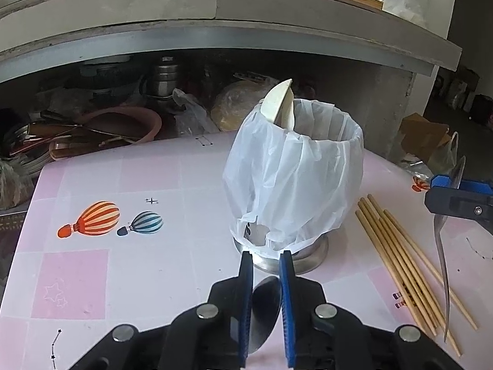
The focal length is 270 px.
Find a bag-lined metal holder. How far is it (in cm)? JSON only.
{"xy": [296, 176], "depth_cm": 20.8}
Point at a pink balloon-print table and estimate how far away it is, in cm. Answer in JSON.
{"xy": [78, 279], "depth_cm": 24.6}
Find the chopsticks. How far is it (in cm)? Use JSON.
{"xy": [406, 257], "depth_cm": 33.4}
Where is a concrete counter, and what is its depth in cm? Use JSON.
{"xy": [185, 26], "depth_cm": 30.5}
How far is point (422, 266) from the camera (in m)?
0.329
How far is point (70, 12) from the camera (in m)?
0.221
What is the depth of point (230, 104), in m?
0.577
